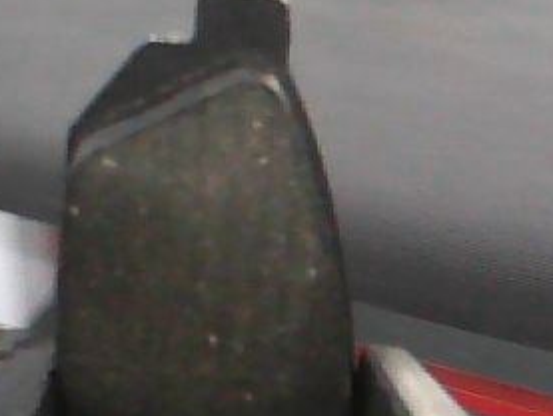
Compared with the point at (506, 107), is the point at (262, 147) closer to the camera?
Yes
Which of the point at (146, 331) or the point at (454, 267) is the shorter distance from the camera?
The point at (146, 331), by the look of it.
Along the optical axis, what's the offset from the point at (210, 373) to the point at (538, 201)?
22.9 inches, approximately.
camera to the point at (514, 279) distance pls
Roughly 25.7 inches.
How far are the point at (146, 331) and the point at (262, 147) from each other?
Estimated: 1.0 inches.
how far the point at (538, 201) from the point at (506, 107)
Close to 5.4 inches.
